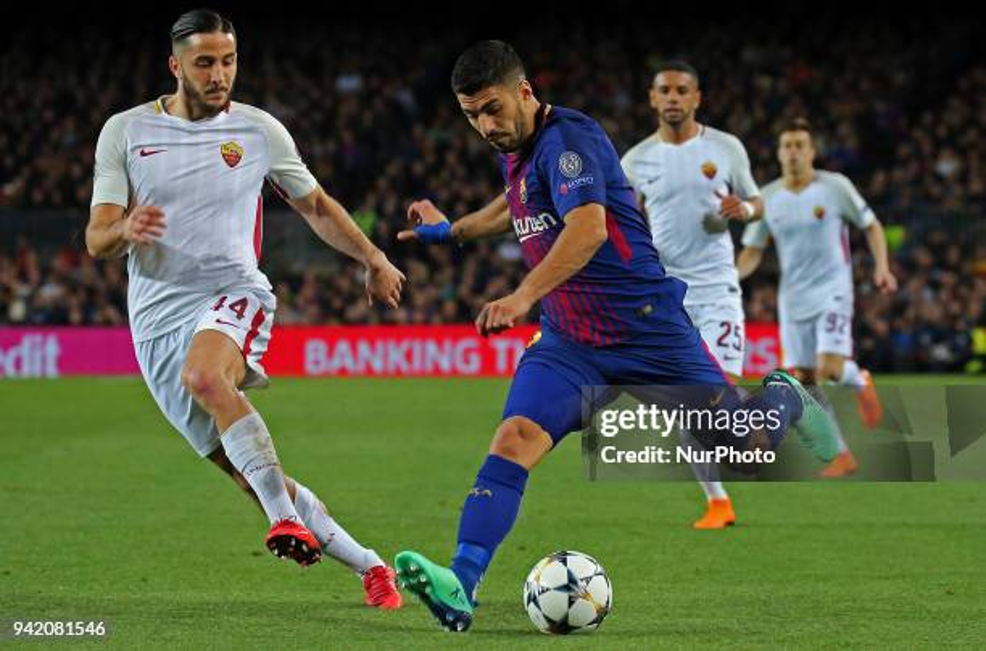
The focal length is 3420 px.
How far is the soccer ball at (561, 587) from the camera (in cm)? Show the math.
Endpoints: (521, 592), (613, 592)
True span ≈ 31.8 cm
Span in the image = 613 - 521 = 92 px
Distance from the camera = focal length · true span / span in the image = 3420 · 31.8 / 92 = 1182.1 cm
